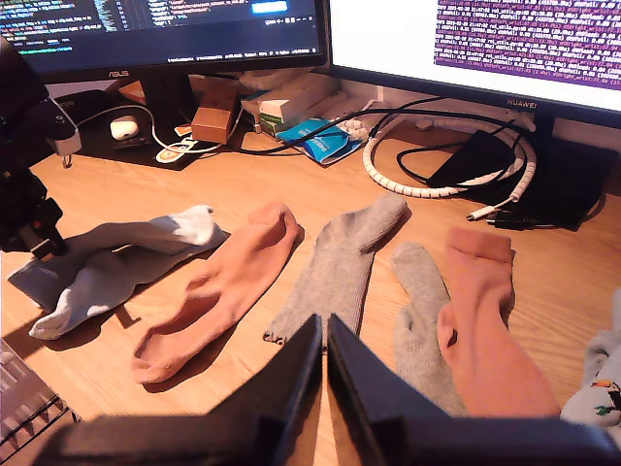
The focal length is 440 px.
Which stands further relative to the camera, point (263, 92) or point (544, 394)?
point (263, 92)

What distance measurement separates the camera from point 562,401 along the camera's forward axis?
340mm

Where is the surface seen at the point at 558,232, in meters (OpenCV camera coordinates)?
(0.263, -0.003, 0.481)

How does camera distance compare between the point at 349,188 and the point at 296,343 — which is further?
the point at 349,188

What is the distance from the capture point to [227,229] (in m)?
0.561

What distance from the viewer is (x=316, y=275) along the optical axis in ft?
1.534

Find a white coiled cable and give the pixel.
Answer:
[418, 191]

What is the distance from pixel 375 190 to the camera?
1.922 feet

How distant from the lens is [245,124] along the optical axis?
77.6 cm

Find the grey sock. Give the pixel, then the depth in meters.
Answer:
(341, 263), 0.468 meters

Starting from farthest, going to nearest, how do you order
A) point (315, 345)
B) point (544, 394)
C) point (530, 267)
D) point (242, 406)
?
point (530, 267), point (544, 394), point (315, 345), point (242, 406)

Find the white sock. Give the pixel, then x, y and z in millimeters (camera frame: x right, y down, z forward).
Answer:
(116, 256), at (-232, 25, 512)

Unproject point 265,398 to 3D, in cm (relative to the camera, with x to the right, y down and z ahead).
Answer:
(-1.0, 3.1, 8.3)

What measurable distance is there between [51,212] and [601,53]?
0.531 metres

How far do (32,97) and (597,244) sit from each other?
546 millimetres

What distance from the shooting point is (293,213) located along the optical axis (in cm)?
57.1

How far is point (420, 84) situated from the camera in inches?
21.65

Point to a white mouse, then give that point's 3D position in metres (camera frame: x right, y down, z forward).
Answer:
(124,125), at (-0.333, -0.190, 0.765)

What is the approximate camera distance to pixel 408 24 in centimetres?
51.9

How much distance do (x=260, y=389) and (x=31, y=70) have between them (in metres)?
0.376

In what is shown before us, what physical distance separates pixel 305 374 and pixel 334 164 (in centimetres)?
57.4
